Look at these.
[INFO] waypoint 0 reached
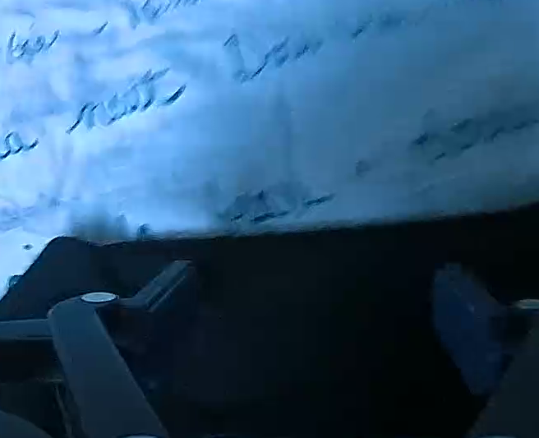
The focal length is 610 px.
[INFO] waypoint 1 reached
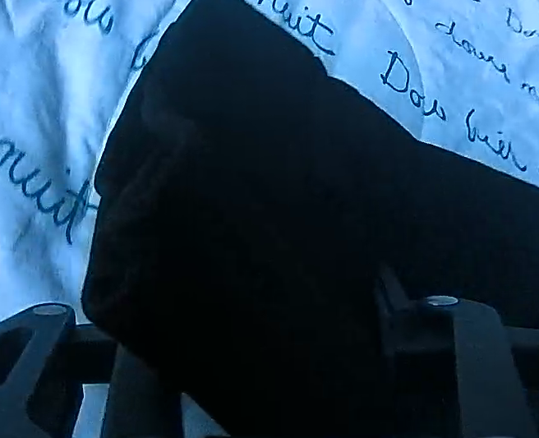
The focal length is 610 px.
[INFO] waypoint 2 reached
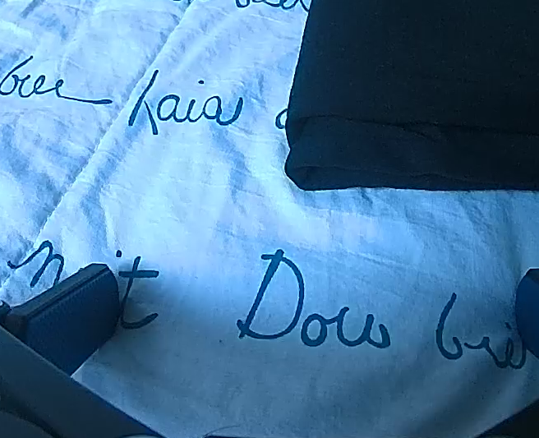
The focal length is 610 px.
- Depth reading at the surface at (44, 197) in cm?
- Around 16.8 centimetres.
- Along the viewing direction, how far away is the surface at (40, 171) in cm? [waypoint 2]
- About 17.5 centimetres from the camera.
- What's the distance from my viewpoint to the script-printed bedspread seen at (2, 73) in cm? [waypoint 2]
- The camera is 20.8 centimetres from the script-printed bedspread seen at (2, 73).
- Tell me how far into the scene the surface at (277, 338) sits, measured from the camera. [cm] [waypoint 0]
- About 16.8 centimetres.
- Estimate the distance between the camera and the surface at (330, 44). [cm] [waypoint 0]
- About 23.6 centimetres from the camera.
